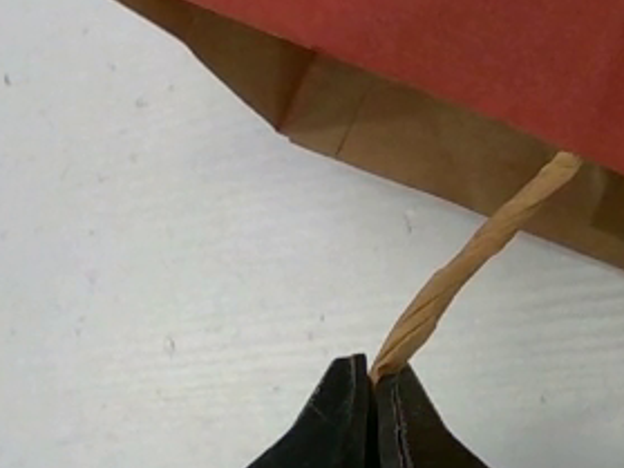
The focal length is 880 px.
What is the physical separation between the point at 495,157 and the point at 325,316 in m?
0.07

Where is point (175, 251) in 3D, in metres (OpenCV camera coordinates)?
(-0.044, 0.006, 0.293)

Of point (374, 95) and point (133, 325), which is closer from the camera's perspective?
point (374, 95)

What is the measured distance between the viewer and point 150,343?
29.1 cm

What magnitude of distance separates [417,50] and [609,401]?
126 mm

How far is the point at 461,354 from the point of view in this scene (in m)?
0.24

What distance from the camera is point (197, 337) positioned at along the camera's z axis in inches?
11.12

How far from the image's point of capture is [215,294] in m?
0.28

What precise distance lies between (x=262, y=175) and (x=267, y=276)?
0.106ft

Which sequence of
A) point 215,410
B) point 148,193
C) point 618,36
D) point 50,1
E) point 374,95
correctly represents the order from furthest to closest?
1. point 50,1
2. point 148,193
3. point 215,410
4. point 374,95
5. point 618,36

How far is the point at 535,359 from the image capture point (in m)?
0.23

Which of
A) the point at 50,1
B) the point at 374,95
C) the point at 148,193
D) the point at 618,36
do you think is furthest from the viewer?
the point at 50,1

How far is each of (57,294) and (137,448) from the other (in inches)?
2.51

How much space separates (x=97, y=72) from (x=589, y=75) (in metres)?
0.23

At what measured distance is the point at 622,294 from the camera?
0.22 metres

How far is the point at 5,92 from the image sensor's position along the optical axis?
342 mm

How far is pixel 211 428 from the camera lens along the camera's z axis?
274 millimetres

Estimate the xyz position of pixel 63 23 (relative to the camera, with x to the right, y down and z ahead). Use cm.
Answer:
(-9.2, -7.8, 33.4)

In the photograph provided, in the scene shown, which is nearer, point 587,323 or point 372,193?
point 587,323

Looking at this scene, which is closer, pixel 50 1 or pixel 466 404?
pixel 466 404

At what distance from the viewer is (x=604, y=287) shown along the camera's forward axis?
22.6 cm

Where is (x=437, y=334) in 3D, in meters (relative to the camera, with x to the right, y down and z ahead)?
(0.035, 0.028, 0.245)
